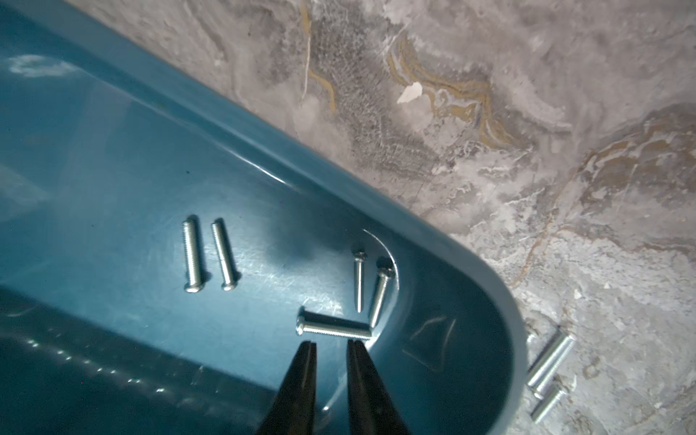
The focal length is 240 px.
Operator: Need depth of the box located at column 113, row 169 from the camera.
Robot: Approx. 11.0 centimetres
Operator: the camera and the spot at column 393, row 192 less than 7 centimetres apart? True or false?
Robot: False
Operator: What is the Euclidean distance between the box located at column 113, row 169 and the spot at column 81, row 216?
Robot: Approx. 2.7 centimetres
